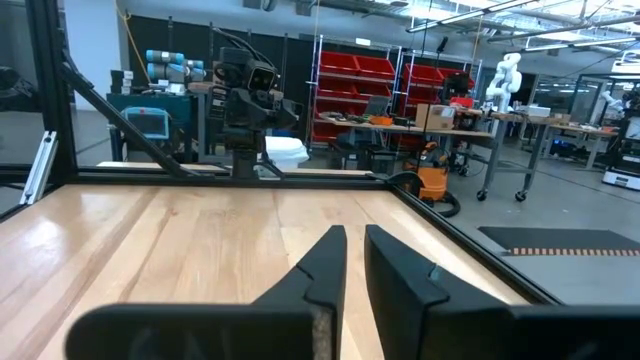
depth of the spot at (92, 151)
The depth is 321.6 centimeters.

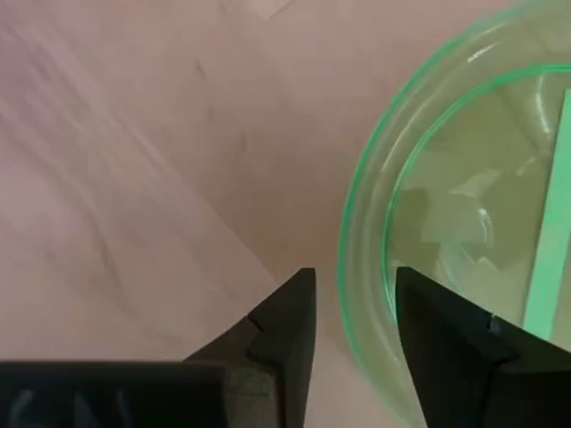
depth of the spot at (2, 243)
The depth is 10.8 centimeters.

